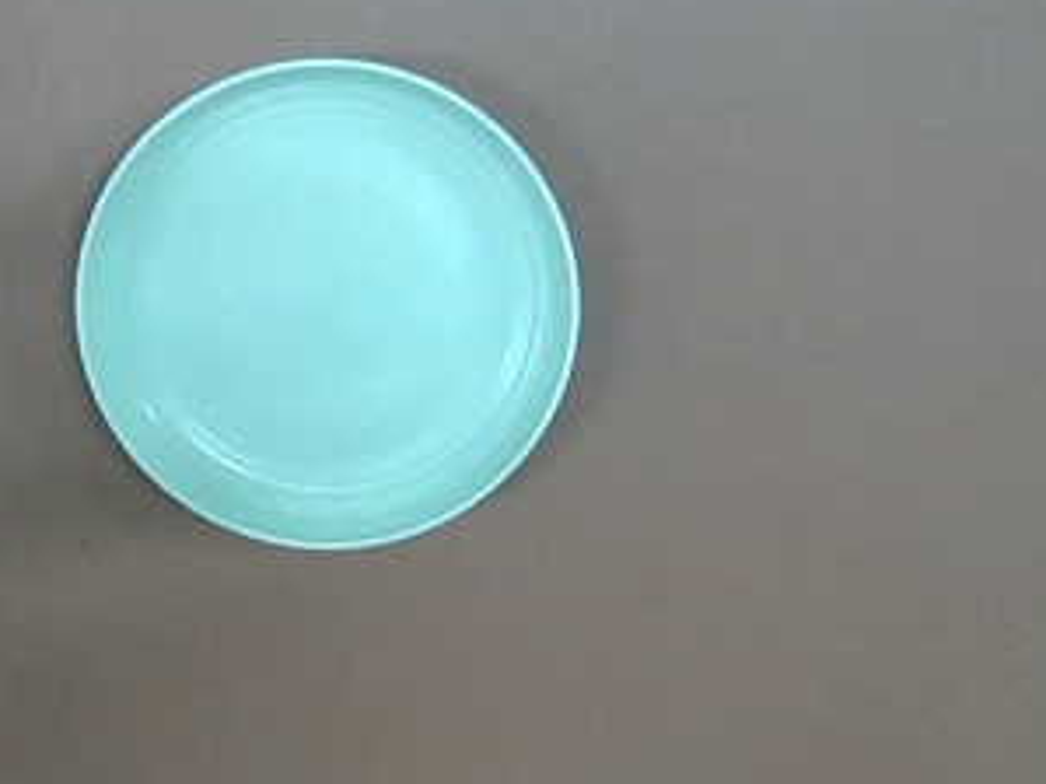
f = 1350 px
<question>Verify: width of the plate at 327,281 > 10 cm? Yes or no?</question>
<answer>yes</answer>
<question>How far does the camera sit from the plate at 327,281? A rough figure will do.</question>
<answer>54 cm</answer>
